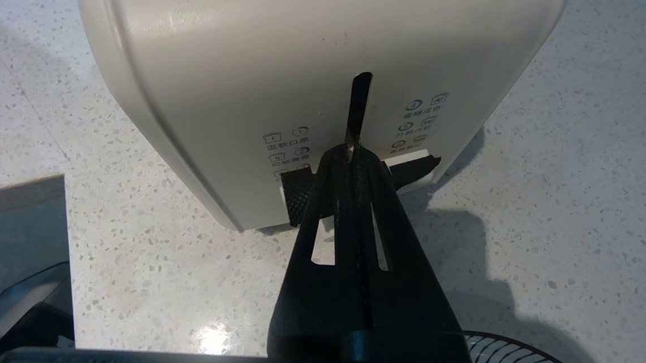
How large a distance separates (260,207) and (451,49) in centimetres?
9.8

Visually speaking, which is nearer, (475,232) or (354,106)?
(354,106)

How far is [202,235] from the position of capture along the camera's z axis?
0.226 meters

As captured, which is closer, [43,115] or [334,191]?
[334,191]

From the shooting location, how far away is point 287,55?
81 millimetres

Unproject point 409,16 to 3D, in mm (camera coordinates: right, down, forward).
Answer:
(19, -37, 80)

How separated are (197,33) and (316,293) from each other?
0.203ft

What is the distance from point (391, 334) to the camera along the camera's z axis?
0.068 m

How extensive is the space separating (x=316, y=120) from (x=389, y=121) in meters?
0.024

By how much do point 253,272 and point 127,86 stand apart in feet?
0.527

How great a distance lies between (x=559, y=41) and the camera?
27.8 cm

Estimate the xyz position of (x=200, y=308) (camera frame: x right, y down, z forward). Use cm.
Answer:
(-7.4, 7.6, 21.4)

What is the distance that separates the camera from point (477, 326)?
0.719 feet

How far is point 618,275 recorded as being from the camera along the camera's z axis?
232 millimetres

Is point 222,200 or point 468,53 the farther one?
point 222,200

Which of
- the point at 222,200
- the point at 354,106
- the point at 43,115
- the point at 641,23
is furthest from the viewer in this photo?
the point at 641,23

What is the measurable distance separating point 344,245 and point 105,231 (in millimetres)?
199

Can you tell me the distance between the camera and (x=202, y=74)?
8.1cm

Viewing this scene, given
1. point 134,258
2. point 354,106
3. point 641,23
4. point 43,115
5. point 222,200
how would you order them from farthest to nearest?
point 641,23, point 43,115, point 134,258, point 222,200, point 354,106

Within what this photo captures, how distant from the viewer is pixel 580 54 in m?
0.275

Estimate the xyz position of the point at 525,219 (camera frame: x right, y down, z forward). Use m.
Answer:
(0.133, 0.025, 0.239)

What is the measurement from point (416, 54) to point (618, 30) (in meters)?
0.301

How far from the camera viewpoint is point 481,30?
85 millimetres
